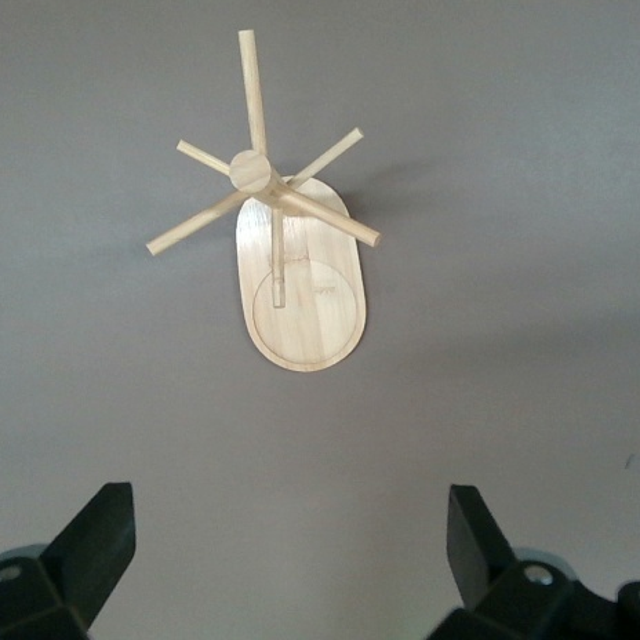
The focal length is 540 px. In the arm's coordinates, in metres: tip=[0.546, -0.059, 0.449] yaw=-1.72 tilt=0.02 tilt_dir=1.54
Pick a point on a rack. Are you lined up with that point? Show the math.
Rack: pixel (300, 288)
Going straight down, the gripper lands at: (323, 334)
Error right in the picture ~ -0.026 m
Error up in the picture ~ 0.052 m
Picture right, in the arm's axes = (cos(yaw), sin(yaw)) = (cos(-1.72), sin(-1.72)) = (-0.149, -0.989)
Picture up, in the arm's axes = (-sin(yaw), cos(yaw)) = (0.989, -0.149)
Move = error right * picture right + error up * picture up = -0.026 * (-0.149, -0.989) + 0.052 * (0.989, -0.149) = (0.055, 0.018) m
Goal = tip + move = (0.546, -0.059) + (0.055, 0.018) = (0.601, -0.041) m
Distance to move = sqrt(0.055**2 + 0.018**2) = 0.058 m
Lined up (within 0.02 m)? 0.058 >= 0.02, so no
